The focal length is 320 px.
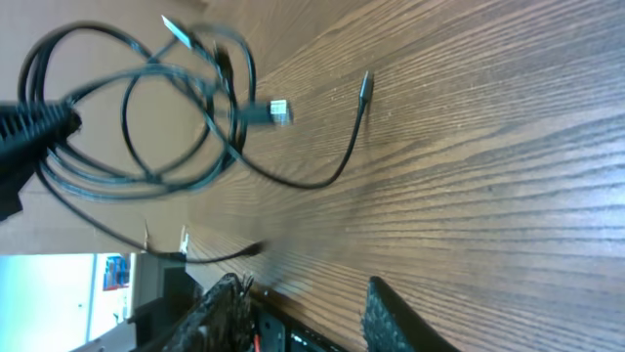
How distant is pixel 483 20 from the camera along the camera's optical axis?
0.230 m

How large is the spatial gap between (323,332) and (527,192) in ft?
0.850

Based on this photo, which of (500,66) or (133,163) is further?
(133,163)

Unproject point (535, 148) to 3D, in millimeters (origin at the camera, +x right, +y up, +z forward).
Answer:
(140, 16, 195)

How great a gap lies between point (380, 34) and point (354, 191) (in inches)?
6.32

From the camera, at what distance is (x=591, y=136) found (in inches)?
6.81

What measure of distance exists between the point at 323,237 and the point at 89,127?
796 mm

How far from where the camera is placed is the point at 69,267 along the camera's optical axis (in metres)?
3.131

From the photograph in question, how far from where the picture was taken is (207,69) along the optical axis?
89.6cm

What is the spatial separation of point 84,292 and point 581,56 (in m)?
4.075

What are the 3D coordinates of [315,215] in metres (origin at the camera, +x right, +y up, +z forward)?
(0.007, -0.050, 0.385)

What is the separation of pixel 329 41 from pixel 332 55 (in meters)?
0.021

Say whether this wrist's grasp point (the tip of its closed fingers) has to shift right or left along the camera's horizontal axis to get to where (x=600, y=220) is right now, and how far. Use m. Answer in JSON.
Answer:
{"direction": "right", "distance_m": 0.154}

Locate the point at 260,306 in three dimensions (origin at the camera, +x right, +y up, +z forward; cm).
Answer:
(-6.9, -18.4, 43.9)

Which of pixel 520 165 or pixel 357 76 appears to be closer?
pixel 520 165

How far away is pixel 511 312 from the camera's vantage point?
0.199 m

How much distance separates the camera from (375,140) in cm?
31.2

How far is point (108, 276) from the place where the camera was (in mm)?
3110

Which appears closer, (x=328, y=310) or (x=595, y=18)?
(x=595, y=18)

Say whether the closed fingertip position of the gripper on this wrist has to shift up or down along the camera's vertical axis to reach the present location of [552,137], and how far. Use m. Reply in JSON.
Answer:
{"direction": "up", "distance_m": 0.057}

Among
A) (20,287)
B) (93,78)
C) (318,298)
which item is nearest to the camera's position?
(318,298)

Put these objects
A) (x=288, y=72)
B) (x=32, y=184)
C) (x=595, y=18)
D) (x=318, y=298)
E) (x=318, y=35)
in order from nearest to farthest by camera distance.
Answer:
(x=595, y=18)
(x=318, y=298)
(x=318, y=35)
(x=288, y=72)
(x=32, y=184)

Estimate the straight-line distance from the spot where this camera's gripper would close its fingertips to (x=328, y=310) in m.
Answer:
0.282

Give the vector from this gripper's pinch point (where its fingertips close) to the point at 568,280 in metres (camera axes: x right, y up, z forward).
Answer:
(0.145, -0.024, 0.081)

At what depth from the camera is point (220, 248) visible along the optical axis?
0.671 metres

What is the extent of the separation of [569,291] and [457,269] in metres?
0.067

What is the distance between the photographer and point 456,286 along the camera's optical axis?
0.230 metres
